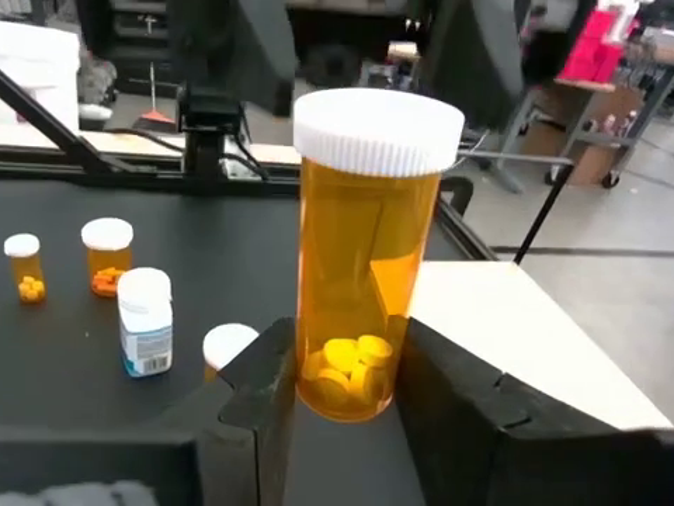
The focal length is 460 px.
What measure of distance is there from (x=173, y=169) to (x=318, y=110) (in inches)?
24.95

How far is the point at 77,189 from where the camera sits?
1.882 ft

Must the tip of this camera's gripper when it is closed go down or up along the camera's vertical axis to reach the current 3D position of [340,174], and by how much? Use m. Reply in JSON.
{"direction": "up", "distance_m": 0.031}

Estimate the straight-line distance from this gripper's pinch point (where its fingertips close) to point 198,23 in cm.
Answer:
10.8

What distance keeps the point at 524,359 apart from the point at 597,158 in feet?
11.529

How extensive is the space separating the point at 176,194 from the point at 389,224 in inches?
23.41

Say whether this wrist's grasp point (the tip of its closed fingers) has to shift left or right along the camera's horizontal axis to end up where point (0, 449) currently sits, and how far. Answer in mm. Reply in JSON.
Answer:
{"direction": "left", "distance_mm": 26}

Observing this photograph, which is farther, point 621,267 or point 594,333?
point 621,267

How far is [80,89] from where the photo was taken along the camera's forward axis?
8.024 feet

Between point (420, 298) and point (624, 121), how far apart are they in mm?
3602

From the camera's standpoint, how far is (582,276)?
2438 mm

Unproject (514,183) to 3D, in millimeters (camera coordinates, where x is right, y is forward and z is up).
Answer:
(1189, 3188, 470)

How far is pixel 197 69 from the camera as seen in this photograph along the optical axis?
152 millimetres

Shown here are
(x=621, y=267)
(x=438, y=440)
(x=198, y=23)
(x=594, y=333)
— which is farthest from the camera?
(x=621, y=267)

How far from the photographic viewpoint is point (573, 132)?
320.4cm

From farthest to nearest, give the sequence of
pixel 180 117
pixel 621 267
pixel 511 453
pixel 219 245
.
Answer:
pixel 621 267 > pixel 180 117 > pixel 219 245 > pixel 511 453

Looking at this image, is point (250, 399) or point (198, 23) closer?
point (250, 399)

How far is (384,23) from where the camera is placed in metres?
0.170

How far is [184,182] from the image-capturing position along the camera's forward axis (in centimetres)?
62.0

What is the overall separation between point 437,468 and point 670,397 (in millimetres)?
2188

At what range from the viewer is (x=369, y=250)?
0.251 feet

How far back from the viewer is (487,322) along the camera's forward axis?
1.529ft

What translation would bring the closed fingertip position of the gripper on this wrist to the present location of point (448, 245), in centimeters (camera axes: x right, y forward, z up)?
(15.8, 56.2, 3.0)

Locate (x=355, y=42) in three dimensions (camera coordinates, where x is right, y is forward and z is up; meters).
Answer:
(0.007, 0.178, 0.081)

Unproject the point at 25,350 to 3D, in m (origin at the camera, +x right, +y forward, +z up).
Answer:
(-0.265, 0.362, -0.083)

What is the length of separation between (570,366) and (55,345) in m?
0.468
